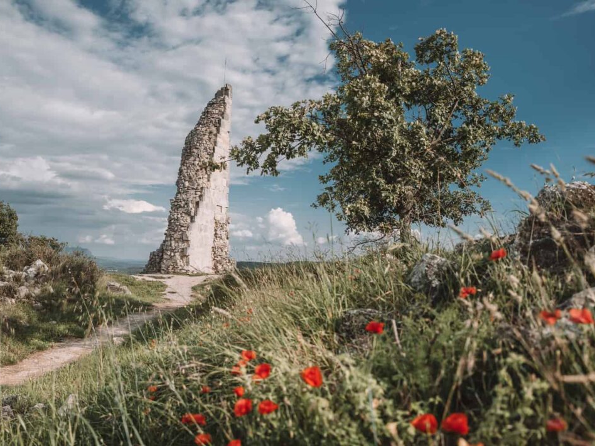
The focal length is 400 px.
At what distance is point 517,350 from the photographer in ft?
7.40

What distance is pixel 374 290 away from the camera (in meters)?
3.71

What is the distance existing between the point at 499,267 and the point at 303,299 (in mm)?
1758

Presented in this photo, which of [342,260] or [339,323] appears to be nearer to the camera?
[339,323]

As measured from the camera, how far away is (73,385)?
482cm

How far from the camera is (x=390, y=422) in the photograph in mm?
1996

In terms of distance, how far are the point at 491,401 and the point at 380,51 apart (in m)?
12.9

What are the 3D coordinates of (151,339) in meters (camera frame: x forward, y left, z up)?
(5.88, 2.14, -1.72)

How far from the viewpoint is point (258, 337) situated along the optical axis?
321 cm

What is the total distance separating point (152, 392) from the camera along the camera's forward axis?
3.18 metres

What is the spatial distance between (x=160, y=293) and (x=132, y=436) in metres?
14.3

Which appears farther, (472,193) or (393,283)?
(472,193)

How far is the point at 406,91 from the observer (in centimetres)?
1259

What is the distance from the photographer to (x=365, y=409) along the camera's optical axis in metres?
1.99

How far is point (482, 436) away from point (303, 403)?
0.89m

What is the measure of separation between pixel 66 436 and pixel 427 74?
13.9 meters

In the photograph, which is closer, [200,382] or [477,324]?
[477,324]

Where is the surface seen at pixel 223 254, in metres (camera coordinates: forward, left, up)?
(25.84, 4.81, -2.07)

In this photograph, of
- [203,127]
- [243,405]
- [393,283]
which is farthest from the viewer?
[203,127]

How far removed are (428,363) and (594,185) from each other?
9.81 feet

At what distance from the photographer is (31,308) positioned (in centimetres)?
1142

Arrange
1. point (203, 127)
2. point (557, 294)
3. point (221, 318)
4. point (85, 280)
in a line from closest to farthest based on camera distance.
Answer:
point (557, 294)
point (221, 318)
point (85, 280)
point (203, 127)

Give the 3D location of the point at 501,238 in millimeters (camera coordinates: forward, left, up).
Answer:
(3990, -2054, -158)
